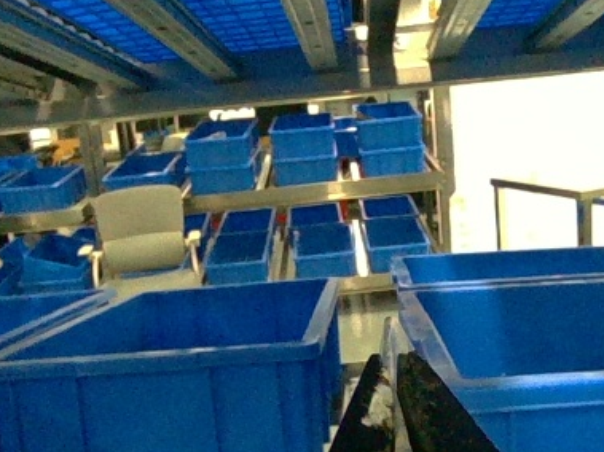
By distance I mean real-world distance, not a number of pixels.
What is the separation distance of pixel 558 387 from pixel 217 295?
75.3 cm

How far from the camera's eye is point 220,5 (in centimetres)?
69.8

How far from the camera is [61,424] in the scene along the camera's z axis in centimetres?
63.9

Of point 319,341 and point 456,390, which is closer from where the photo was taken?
point 456,390

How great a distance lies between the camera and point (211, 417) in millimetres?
626

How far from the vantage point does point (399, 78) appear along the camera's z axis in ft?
3.096

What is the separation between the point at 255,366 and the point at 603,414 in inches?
13.44

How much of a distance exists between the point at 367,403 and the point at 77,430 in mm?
628

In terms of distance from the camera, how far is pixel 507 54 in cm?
93.0

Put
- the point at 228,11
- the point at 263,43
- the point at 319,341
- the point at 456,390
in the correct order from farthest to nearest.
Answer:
the point at 263,43 > the point at 228,11 > the point at 319,341 > the point at 456,390

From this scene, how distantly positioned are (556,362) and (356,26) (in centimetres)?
49.5

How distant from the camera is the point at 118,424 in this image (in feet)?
2.079

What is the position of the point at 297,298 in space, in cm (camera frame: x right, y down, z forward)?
(-0.7, 11.6, 102.8)

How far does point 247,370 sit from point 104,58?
454 mm

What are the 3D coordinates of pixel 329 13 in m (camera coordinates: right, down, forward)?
(0.029, -0.229, 0.688)

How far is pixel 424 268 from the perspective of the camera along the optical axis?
1.032 m

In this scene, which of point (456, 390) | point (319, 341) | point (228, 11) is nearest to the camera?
point (456, 390)

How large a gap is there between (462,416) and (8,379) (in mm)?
646

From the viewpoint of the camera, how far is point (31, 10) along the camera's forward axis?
0.650 meters

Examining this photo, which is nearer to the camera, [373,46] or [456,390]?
[456,390]

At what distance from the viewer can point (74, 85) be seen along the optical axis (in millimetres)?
994

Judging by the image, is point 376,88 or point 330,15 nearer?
point 330,15

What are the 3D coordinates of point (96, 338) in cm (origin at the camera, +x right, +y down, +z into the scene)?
(-27.7, 15.2, 87.9)
